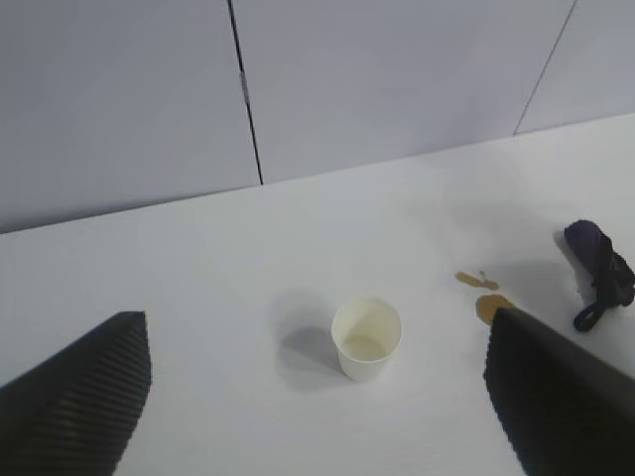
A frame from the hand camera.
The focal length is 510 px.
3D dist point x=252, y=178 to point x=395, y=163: 211 mm
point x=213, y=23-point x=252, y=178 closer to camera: point x=213, y=23
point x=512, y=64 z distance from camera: 668 mm
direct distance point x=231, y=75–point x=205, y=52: 42 mm
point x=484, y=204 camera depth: 710 mm
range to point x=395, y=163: 757 mm
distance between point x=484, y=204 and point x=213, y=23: 424 mm
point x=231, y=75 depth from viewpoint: 569 mm
